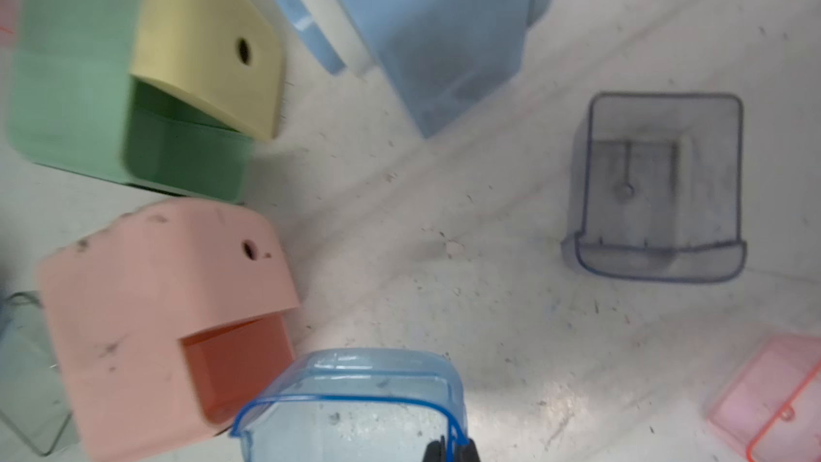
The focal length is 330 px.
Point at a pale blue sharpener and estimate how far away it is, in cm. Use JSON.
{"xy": [442, 40], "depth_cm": 9.2}
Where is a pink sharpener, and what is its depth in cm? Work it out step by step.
Position in the image: (161, 322)
Edge pixels: (139, 209), (211, 437)
Size in the image = √((211 - 139)² + (437 - 209)²) = 239 px
Real size ≈ 7.5 cm
Distance from the camera = focal length × real size / size in the image = 330 × 7.5 / 239 = 10.4 cm
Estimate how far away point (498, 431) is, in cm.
15.0
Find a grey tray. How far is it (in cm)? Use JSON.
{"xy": [655, 191], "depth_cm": 13.9}
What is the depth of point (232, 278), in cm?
11.9
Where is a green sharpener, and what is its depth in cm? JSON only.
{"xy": [75, 80], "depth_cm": 10.9}
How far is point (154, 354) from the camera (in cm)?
10.8
